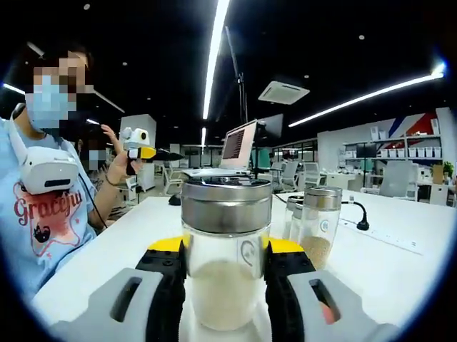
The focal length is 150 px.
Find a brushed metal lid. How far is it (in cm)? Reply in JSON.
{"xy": [219, 204], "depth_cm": 7.0}
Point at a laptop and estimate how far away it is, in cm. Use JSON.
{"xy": [238, 142], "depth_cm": 78.0}
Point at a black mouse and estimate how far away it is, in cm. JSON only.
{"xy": [175, 199], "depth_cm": 52.5}
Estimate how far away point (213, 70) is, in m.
2.08
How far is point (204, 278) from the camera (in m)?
0.07
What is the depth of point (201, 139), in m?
5.24
